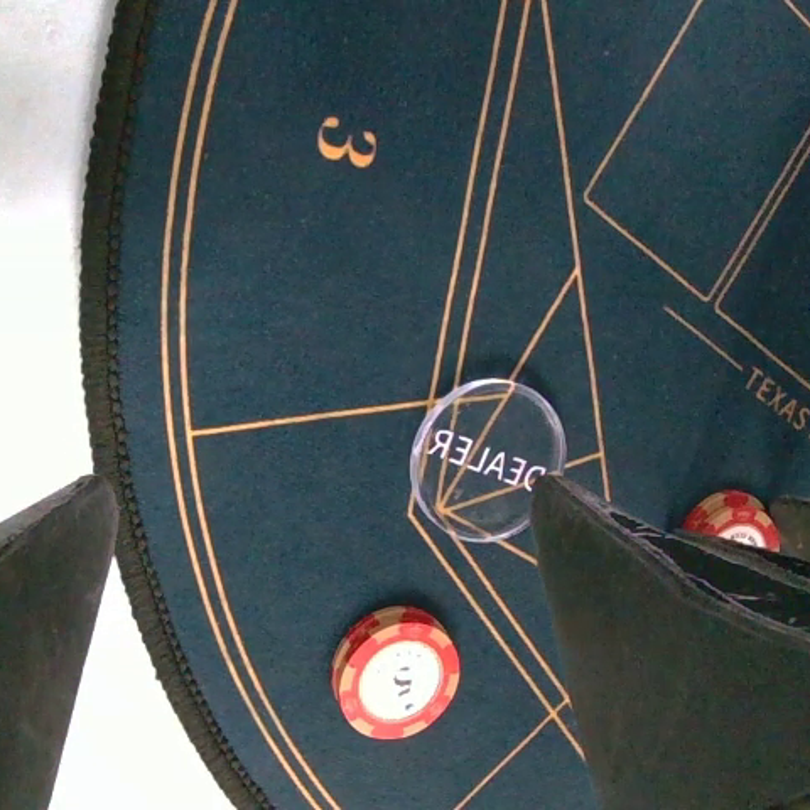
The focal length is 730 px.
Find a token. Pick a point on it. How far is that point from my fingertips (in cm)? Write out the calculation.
Where the fingertips would meet: pixel (315, 493), depth: about 14.9 cm
Token: pixel (394, 662), depth: about 22.1 cm
Forward = object depth - fingertip depth = 22.1 - 14.9 = 7.2 cm
Right of the fingertips: about 2.3 cm
Down from the fingertips: about 6.0 cm
Total distance = sqrt(forward^2 + right^2 + down^2) = sqrt(7.2^2 + 2.3^2 + 6.0^2) = 9.7 cm
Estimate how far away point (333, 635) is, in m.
0.221
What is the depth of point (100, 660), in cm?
20.4
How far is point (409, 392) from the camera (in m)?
0.212
